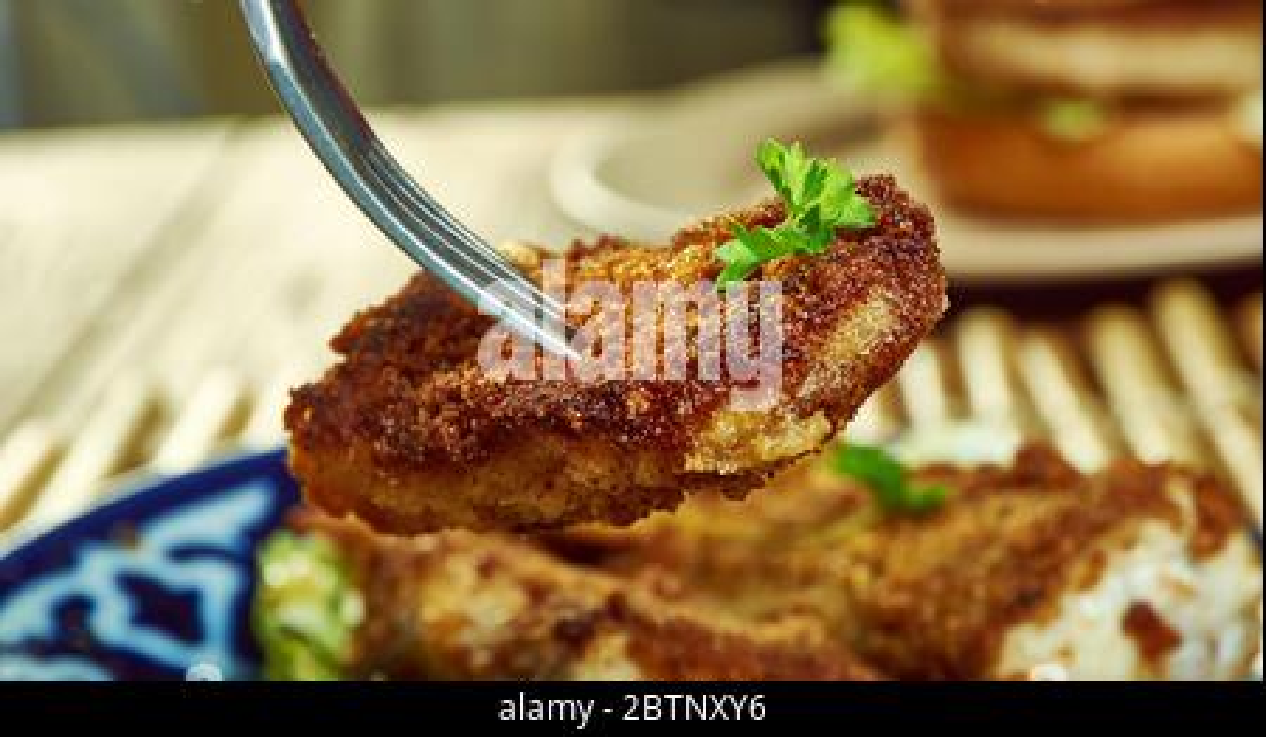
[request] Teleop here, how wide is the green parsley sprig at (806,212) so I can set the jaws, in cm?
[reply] 1.5 centimetres
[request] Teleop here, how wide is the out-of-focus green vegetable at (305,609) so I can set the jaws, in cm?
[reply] 1.8 centimetres
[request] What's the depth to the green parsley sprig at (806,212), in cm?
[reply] 36.0 centimetres
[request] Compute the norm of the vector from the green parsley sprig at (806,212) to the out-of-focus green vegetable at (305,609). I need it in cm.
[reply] 15.8 centimetres
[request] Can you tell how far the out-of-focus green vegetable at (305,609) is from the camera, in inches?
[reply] 19.1 inches
